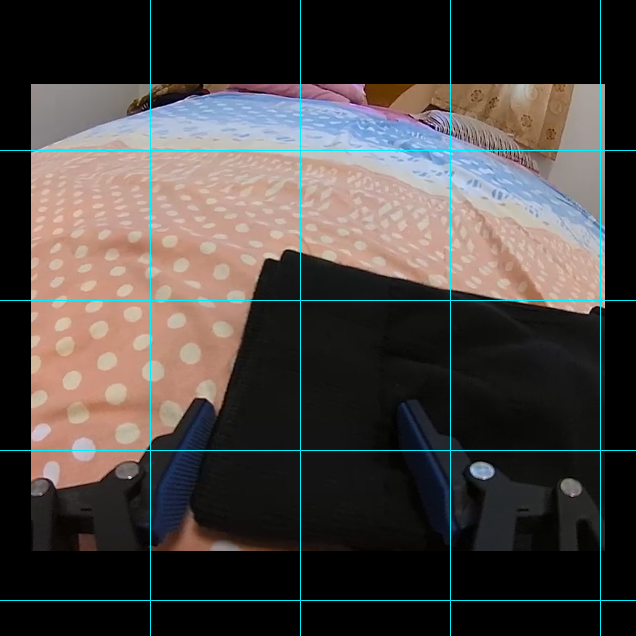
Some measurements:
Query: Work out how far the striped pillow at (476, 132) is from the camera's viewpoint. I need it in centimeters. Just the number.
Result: 125.2
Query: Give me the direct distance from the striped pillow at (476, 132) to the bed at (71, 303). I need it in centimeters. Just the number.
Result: 166.3
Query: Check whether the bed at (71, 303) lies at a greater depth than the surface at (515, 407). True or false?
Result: True.
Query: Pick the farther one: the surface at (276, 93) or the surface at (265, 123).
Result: surface at (276, 93)
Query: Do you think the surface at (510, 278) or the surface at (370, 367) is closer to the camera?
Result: surface at (370, 367)
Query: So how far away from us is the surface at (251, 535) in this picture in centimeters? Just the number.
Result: 7.8
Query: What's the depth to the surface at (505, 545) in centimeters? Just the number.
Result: 4.7
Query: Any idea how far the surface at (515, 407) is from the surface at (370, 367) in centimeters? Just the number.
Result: 6.3
